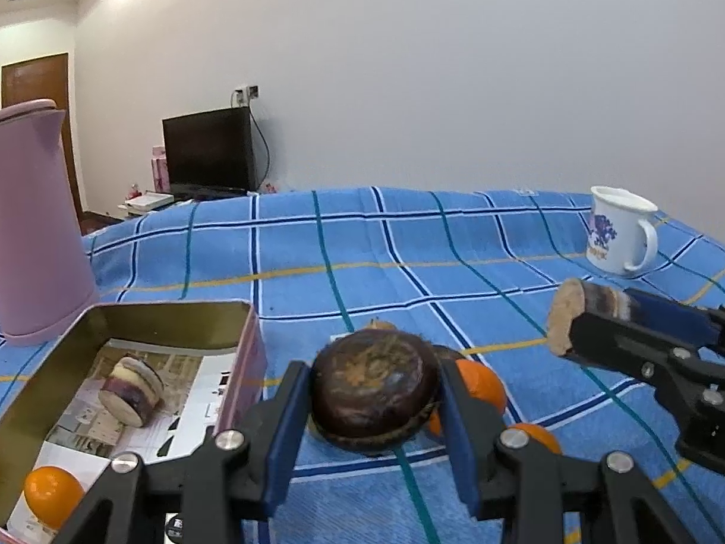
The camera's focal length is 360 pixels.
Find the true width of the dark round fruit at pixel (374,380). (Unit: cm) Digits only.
3.9
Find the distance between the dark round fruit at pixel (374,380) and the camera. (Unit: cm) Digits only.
10.4
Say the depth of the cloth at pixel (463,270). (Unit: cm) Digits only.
39.8
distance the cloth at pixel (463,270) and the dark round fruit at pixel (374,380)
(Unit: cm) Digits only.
31.3
